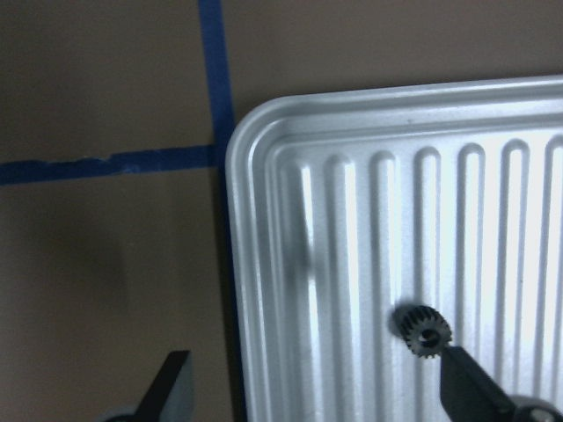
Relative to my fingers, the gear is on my right.
